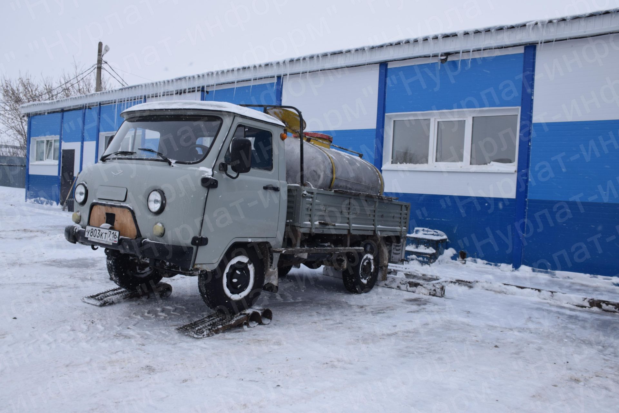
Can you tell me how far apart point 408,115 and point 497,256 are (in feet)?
11.9

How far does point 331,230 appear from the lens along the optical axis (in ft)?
18.9

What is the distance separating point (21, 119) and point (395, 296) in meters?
36.0

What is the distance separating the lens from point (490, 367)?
12.7ft

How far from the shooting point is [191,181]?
420 centimetres

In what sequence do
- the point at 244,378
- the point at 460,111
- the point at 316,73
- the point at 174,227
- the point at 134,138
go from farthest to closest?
the point at 316,73 > the point at 460,111 > the point at 134,138 > the point at 174,227 > the point at 244,378

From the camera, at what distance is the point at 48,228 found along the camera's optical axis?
453 inches

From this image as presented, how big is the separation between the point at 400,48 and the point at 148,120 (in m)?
6.94

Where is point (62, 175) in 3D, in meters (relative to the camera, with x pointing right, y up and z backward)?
(-10.17, 1.29, -18.95)

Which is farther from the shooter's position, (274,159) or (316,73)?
(316,73)

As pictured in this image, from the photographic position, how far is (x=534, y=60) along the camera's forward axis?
8.76 meters

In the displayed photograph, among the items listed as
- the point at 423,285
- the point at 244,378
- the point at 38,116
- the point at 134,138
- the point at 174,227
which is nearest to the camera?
the point at 244,378

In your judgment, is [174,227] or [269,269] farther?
[269,269]

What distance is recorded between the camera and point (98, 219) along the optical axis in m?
4.55

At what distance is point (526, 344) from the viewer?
15.1 feet

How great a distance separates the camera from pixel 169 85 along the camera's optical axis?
15305mm

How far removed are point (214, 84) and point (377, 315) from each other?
1060cm

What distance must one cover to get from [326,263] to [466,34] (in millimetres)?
6006

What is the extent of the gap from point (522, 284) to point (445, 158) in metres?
3.18

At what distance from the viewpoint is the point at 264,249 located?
197 inches

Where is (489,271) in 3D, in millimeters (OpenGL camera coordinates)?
(3415, -1234, -8750)

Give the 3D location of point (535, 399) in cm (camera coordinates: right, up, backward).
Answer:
(160, -137, -327)

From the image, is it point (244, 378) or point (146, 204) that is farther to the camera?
point (146, 204)
